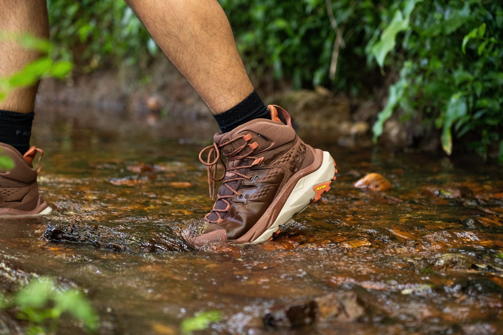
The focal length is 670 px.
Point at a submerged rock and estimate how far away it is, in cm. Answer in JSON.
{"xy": [117, 237], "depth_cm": 107.9}
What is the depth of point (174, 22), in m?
1.09
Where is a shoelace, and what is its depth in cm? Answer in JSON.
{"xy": [232, 169], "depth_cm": 115.9}
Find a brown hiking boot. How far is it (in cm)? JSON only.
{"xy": [261, 180], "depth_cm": 114.3}
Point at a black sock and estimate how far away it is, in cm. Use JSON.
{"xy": [243, 113], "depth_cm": 113.7}
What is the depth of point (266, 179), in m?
1.14
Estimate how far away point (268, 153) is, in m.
1.15
